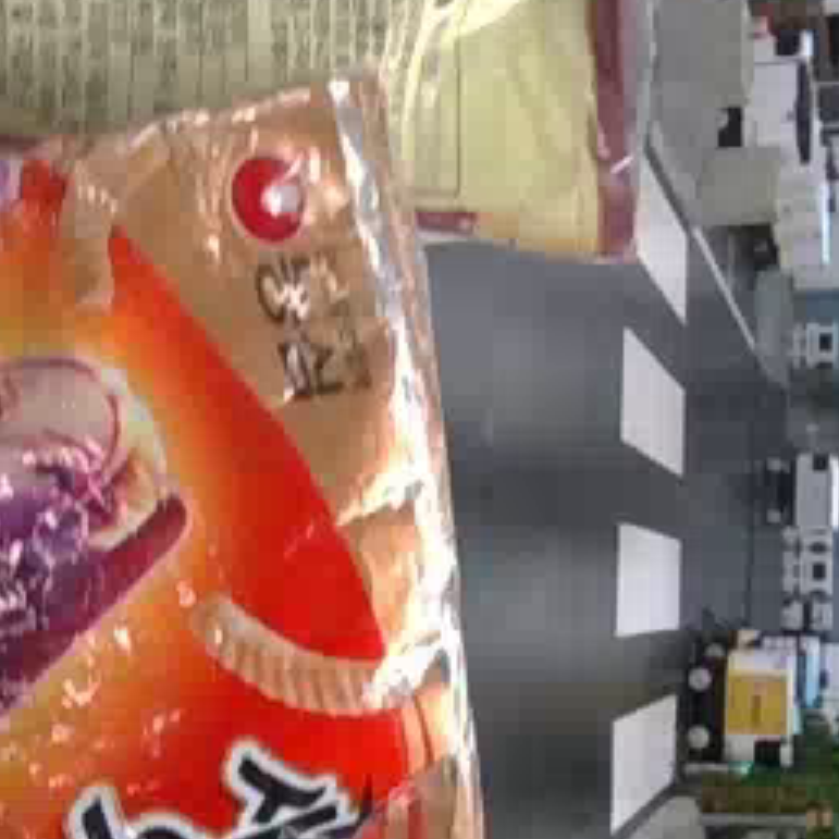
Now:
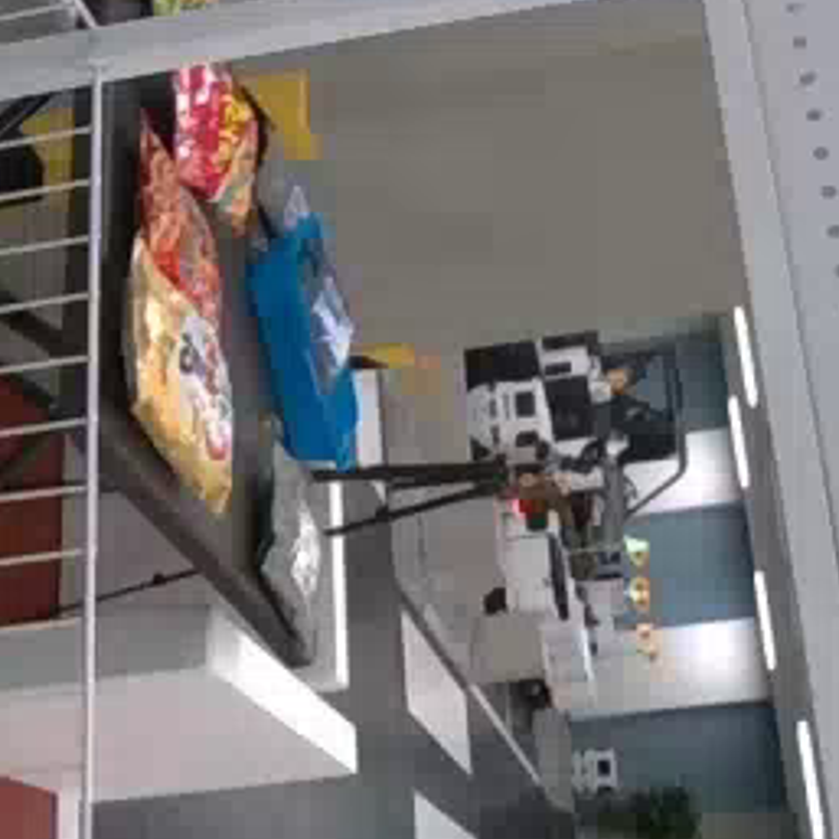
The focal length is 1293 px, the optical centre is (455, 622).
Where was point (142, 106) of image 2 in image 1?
out of view
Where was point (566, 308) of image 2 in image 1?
out of view
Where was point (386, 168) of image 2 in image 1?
out of view
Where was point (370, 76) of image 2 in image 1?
out of view
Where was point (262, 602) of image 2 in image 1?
out of view
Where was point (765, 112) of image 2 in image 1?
out of view
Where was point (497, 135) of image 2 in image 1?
out of view
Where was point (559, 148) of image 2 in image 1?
out of view
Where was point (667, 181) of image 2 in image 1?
out of view
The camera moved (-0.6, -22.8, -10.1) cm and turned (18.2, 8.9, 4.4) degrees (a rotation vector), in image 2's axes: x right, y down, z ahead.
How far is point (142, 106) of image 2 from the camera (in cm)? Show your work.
Same point in image 1: out of view, so can't triangulate
Depth ~ 135.2 cm
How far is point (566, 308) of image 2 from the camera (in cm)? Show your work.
Same point in image 1: out of view, so can't triangulate
Depth ~ 245.7 cm
